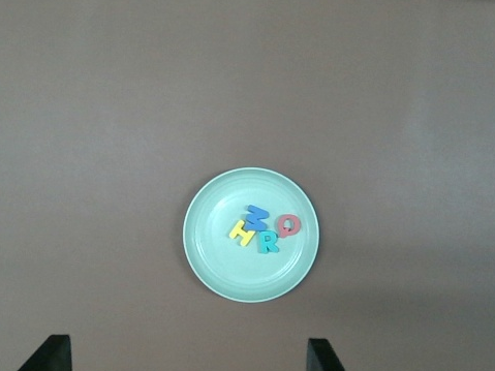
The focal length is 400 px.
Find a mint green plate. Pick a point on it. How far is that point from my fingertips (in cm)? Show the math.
Where the fingertips would meet: pixel (189, 358), depth ≈ 16.4 cm
Mint green plate: pixel (247, 275), depth ≈ 61.3 cm
Ahead = object depth - fingertip depth = 61.3 - 16.4 = 44.9 cm
Right of the fingertips ≈ 6.0 cm
Down from the fingertips ≈ 4.2 cm
Total distance = √(ahead² + right² + down²) = √(44.9² + 6.0² + 4.2²) = 45.5 cm
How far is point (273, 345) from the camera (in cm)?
61.9
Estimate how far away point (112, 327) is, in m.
0.63
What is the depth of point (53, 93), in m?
0.63
